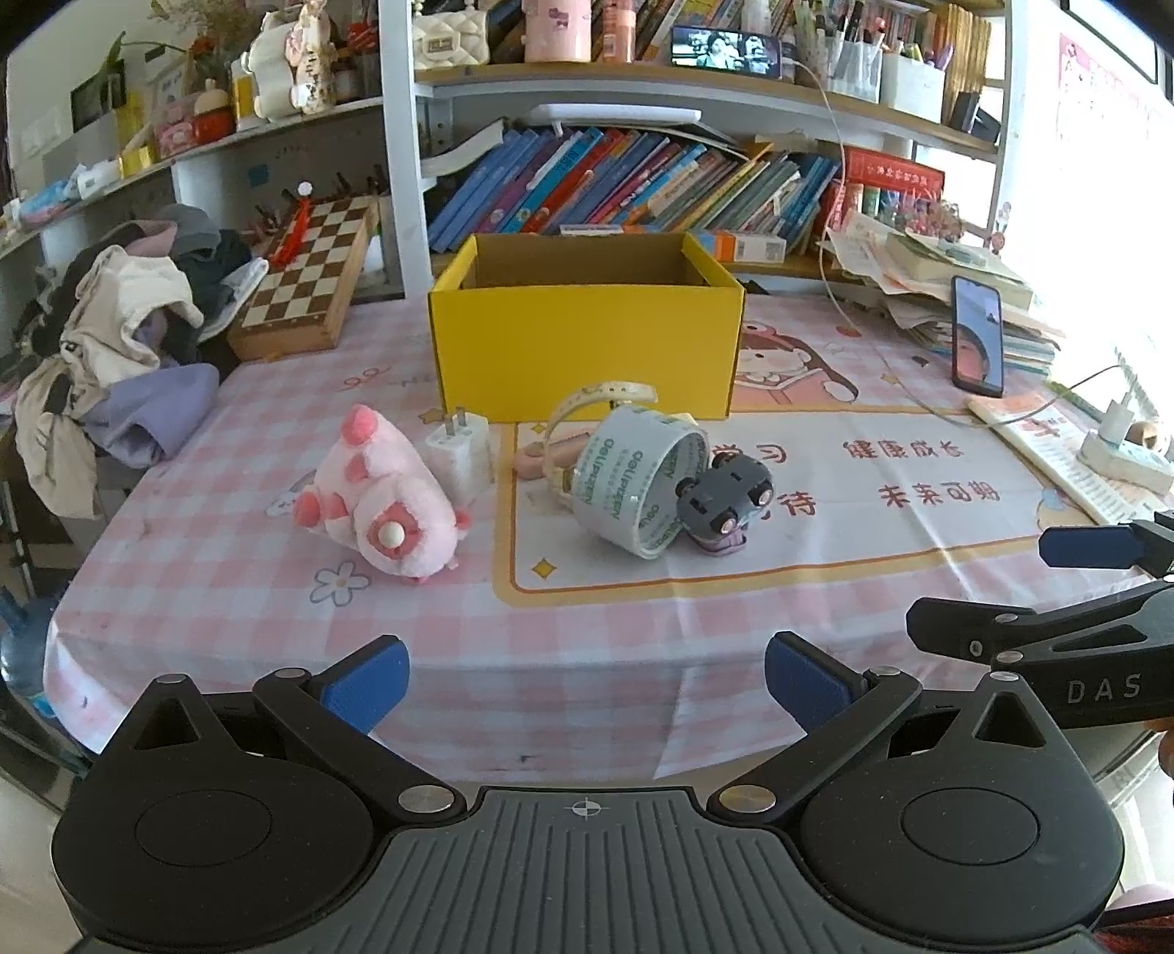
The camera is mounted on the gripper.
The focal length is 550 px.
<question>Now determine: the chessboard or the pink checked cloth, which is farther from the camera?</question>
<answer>the chessboard</answer>
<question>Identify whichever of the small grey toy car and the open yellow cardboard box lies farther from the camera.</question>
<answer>the open yellow cardboard box</answer>
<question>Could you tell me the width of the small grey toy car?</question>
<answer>4.3 cm</answer>
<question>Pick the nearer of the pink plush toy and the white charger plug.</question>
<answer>the pink plush toy</answer>
